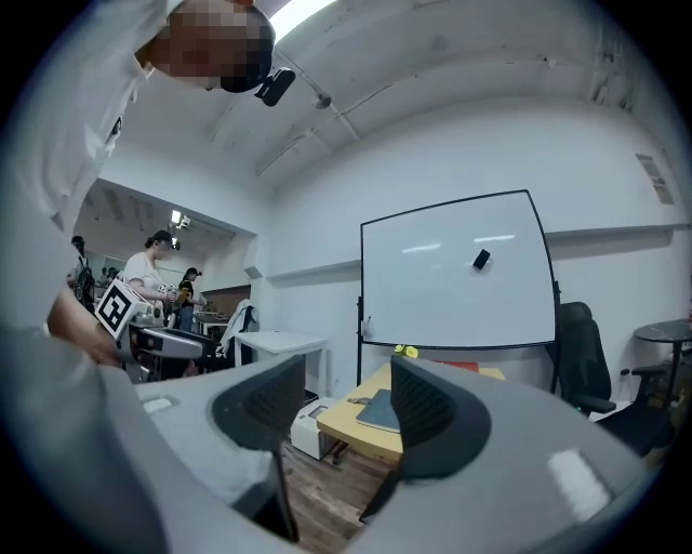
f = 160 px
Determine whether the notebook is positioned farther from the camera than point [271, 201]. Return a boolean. False
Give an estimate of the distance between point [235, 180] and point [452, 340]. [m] 3.18 m.
